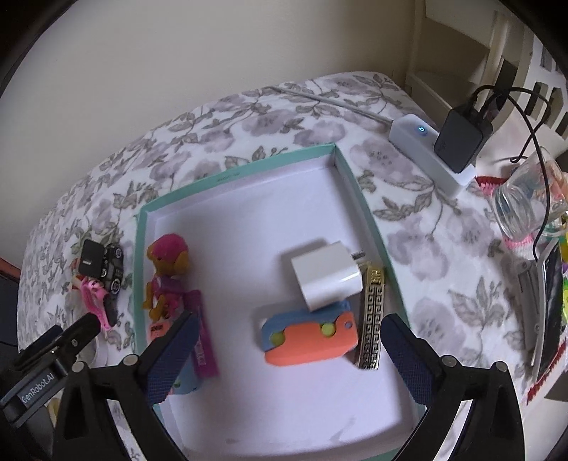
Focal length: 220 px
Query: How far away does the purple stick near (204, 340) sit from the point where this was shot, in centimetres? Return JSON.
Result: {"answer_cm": 16.7}
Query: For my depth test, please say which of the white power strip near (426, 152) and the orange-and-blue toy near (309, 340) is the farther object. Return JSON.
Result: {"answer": "white power strip"}
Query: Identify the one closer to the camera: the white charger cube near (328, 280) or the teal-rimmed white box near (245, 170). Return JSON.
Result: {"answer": "white charger cube"}
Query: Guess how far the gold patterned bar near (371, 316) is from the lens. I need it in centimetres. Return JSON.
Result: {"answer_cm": 14.6}
